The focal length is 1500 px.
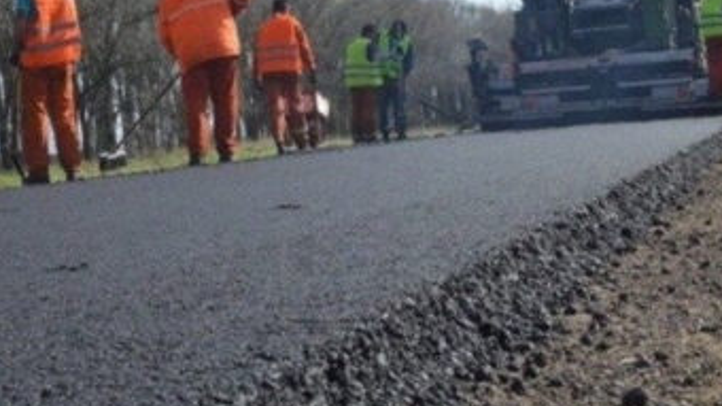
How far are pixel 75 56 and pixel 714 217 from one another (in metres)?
5.02

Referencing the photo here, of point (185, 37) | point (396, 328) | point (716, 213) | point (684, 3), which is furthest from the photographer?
point (684, 3)

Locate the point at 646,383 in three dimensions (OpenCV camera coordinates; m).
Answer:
(0.60, 0.38, 3.30)

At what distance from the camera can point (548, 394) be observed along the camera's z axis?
3208 mm

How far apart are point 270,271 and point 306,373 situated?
1292 mm

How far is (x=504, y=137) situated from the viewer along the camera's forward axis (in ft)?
46.2

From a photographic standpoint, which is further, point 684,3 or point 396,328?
point 684,3

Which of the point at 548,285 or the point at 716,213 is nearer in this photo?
the point at 548,285

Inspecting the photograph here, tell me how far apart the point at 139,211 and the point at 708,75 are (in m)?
13.6

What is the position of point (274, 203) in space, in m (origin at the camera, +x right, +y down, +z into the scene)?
(-0.36, 0.00, 6.34)

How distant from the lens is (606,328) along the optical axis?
394 centimetres

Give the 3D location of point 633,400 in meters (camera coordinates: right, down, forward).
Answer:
(0.53, 0.39, 3.08)

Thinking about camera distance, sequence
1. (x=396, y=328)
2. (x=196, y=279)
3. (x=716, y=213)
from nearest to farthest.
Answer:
1. (x=396, y=328)
2. (x=196, y=279)
3. (x=716, y=213)

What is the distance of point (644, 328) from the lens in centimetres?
395

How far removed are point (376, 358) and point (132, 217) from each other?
3.04 metres

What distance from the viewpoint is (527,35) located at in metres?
19.4

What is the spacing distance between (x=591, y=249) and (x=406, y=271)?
1.42 metres

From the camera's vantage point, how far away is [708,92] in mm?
18733

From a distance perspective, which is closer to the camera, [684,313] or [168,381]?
[168,381]

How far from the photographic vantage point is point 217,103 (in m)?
11.7

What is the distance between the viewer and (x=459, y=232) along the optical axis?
4.94 m

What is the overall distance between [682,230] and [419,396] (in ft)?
10.9

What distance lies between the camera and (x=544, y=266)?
4635 mm
